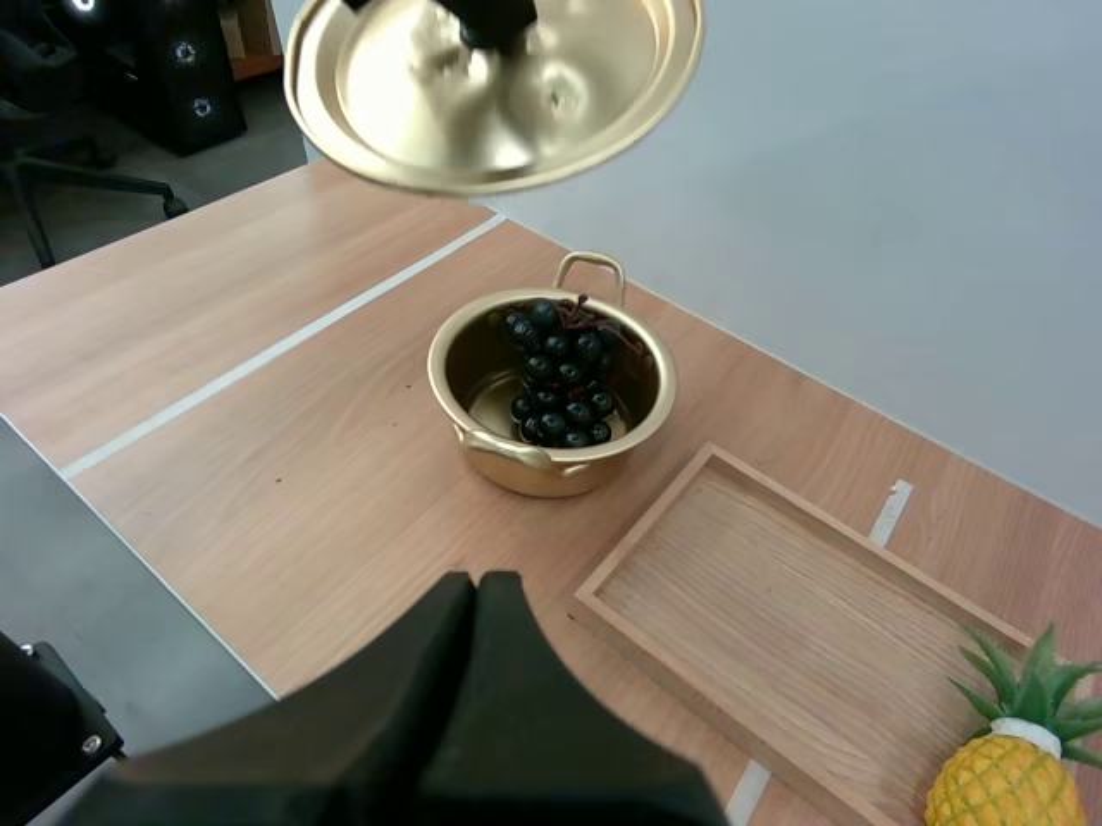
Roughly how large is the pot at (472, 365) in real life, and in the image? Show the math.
Actual size ≈ 16.0 cm
Edges: (511, 290), (605, 482)
Apparent size = √((605 − 511)² + (482 − 290)²) = 214 px
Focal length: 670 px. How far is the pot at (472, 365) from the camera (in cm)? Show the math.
Depth = focal length × actual size ÷ apparent size = 670 × 16.0 ÷ 214 = 50.1 cm
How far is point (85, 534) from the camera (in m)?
1.187
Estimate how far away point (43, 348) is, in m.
0.508
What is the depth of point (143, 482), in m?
0.437
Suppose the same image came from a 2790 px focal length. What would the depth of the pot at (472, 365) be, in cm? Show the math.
Depth = focal length × actual size ÷ apparent size = 2790 × 16.0 ÷ 214 = 208.6 cm
